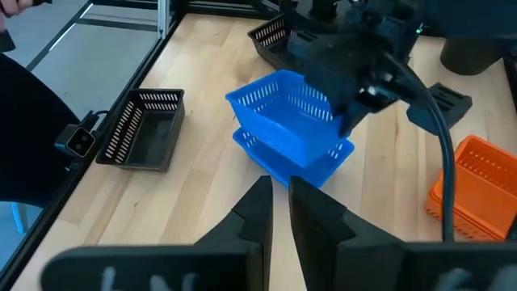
Prompt: Estimate the sideways and vertical offset of the orange basket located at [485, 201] from the gripper's line of sight.
A. left 31.0 centimeters, up 14.6 centimeters
B. left 31.0 centimeters, down 14.6 centimeters
C. right 31.0 centimeters, up 14.6 centimeters
D. right 31.0 centimeters, down 14.6 centimeters
Response: D. right 31.0 centimeters, down 14.6 centimeters

Prompt: How much approach distance remains between the fingertips and the orange basket?
A. 11.6 centimeters
B. 41.7 centimeters
C. 21.9 centimeters
Response: C. 21.9 centimeters

